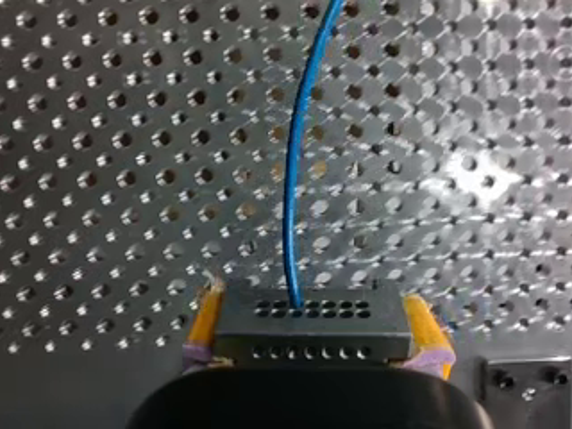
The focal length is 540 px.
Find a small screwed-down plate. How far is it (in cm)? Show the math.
Position in the image: (521, 383)
Edges: (474, 392), (571, 392)
Apparent size = 571 - 474 = 97 px
True size: about 5.3 cm
Depth = focal length * true size / apparent size = 540 * 5.3 / 97 = 29.5 cm
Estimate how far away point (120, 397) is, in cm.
30.1
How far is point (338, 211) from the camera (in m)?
0.288
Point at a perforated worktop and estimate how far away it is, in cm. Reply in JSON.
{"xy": [59, 179], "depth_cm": 28.0}
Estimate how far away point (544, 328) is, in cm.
30.2
